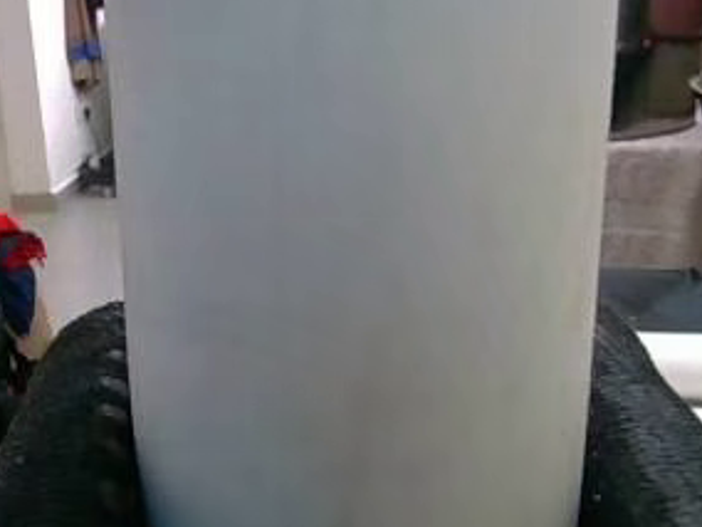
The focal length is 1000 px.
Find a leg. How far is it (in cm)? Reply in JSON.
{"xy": [359, 238], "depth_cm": 5.8}
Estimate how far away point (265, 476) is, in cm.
6.2
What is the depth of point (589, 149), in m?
0.063
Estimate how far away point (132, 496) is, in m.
0.070
